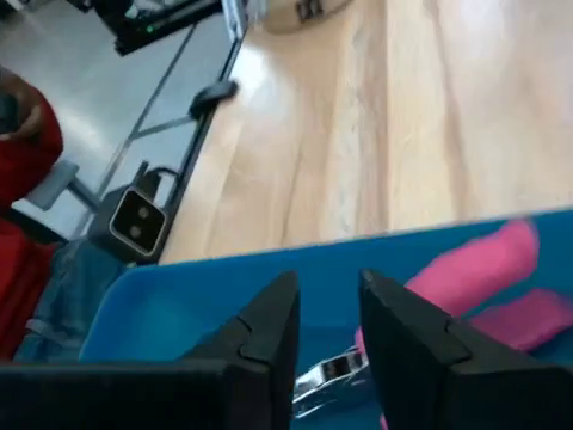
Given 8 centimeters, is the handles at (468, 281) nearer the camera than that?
No.
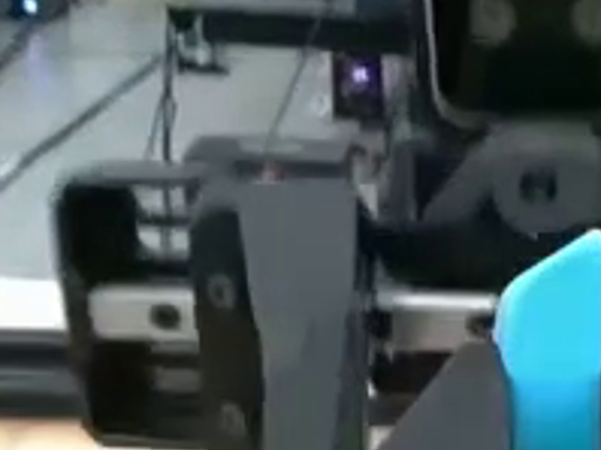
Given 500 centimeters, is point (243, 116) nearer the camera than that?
Yes.
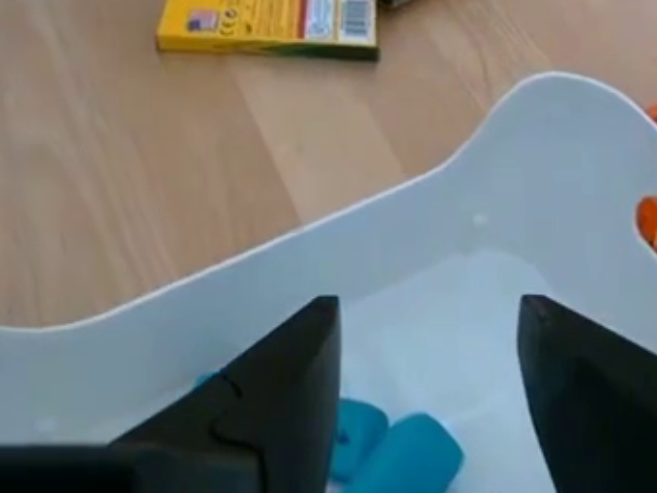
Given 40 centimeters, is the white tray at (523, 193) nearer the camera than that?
Yes.
